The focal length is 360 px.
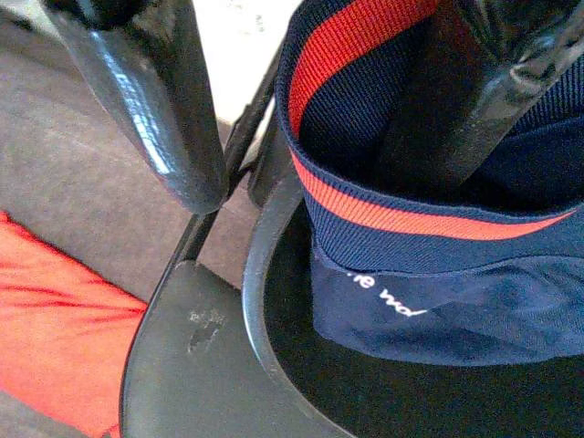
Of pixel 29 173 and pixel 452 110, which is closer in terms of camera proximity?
pixel 452 110

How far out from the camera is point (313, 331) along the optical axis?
0.21 meters

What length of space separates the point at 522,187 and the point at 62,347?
59.8 cm

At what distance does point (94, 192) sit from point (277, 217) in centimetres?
43.5

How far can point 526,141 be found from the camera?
0.274ft

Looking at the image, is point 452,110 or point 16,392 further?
point 16,392

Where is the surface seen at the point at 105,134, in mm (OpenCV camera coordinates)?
(-259, -122, 502)

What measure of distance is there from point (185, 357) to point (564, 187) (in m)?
0.24

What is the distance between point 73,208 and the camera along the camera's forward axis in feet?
1.58

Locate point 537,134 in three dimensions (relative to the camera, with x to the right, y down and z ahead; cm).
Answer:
(5.6, -2.0, 8.3)

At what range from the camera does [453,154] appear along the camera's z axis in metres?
0.07

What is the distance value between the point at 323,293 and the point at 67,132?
1.525 ft

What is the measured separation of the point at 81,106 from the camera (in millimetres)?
529

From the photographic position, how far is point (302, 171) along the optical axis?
0.09 meters

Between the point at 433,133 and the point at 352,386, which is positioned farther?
the point at 352,386

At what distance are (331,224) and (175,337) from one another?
0.21m

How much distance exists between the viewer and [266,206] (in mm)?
127

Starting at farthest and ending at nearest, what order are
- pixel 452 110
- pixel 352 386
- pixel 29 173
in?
pixel 29 173 → pixel 352 386 → pixel 452 110

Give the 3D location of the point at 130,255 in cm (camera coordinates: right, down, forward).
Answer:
(-22.1, 4.5, 49.5)

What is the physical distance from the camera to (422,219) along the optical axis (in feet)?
0.27

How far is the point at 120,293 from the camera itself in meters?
0.52

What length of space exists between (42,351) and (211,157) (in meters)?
0.59

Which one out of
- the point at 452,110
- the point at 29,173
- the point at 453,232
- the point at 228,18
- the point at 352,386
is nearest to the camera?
the point at 452,110
